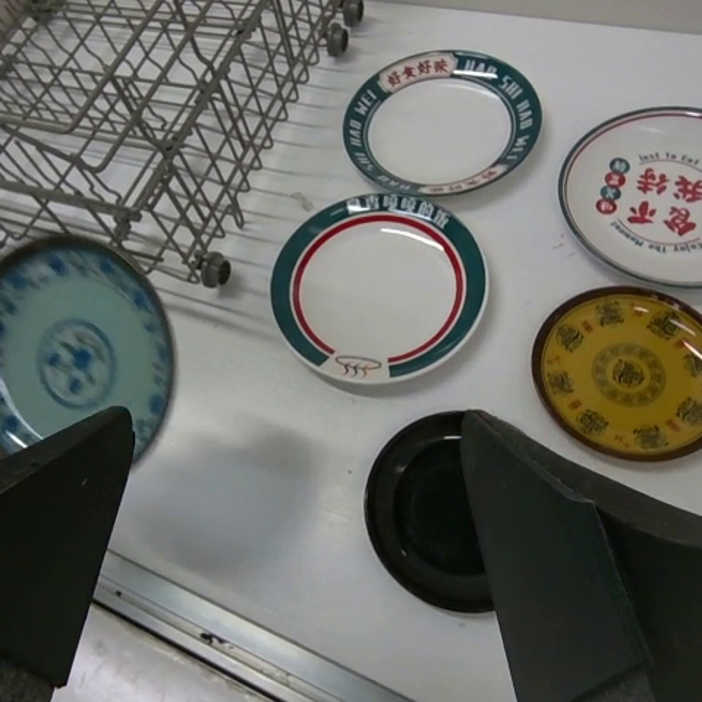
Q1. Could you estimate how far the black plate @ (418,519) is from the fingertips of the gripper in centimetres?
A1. Around 33.6 centimetres.

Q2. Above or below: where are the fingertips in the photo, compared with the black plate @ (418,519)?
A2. Above.

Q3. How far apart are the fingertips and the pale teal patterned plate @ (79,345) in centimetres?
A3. Around 23.8 centimetres.

